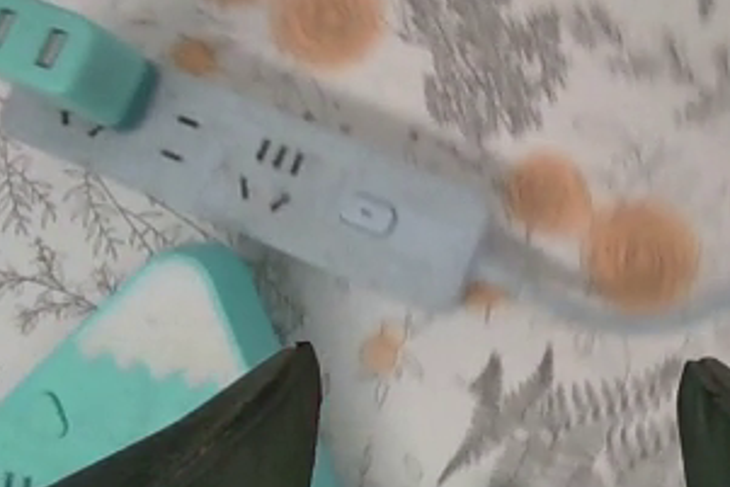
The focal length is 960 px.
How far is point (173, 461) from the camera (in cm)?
9.7
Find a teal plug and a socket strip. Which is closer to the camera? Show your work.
Teal plug: at (27, 39), depth ≈ 28.5 cm
Socket strip: at (221, 158), depth ≈ 32.4 cm
Depths: 28.5 < 32.4
Closer to the camera: teal plug
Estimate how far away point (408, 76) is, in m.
0.353
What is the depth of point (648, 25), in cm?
35.1
